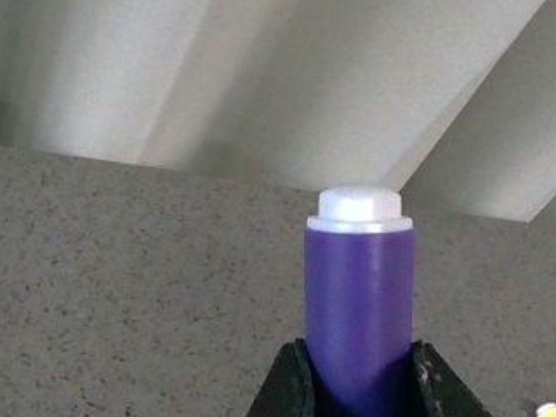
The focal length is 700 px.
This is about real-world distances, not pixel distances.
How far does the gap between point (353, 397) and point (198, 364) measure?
233 millimetres

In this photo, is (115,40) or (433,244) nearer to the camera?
(115,40)

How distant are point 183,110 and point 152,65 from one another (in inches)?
1.59

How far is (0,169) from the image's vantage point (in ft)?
1.123

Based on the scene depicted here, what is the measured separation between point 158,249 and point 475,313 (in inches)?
8.06

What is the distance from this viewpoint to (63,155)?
368 mm

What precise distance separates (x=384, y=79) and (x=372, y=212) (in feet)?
1.049

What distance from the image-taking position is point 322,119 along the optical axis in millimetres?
425

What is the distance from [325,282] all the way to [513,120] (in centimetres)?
41.2

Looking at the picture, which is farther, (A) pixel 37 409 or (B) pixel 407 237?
(A) pixel 37 409

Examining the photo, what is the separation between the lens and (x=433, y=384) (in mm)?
86

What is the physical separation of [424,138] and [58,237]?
0.224 m

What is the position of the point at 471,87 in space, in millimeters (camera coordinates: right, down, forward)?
(113, -70, 404)

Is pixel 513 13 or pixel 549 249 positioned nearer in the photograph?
pixel 513 13

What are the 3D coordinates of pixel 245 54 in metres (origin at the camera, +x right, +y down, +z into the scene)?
(-0.017, -0.083, 0.377)

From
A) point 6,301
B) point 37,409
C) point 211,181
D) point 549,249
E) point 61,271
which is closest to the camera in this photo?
point 37,409

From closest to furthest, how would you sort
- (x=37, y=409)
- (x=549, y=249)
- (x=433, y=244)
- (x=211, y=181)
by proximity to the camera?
(x=37, y=409) → (x=211, y=181) → (x=433, y=244) → (x=549, y=249)

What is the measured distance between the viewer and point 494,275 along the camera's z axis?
0.469 meters

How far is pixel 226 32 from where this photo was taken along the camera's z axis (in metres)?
0.341

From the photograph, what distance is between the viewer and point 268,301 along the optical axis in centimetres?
36.0

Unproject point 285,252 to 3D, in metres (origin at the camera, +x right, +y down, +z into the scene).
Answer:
(0.005, 0.025, 0.393)

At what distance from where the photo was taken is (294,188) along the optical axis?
45.8 cm

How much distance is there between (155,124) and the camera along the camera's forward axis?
36.8 centimetres
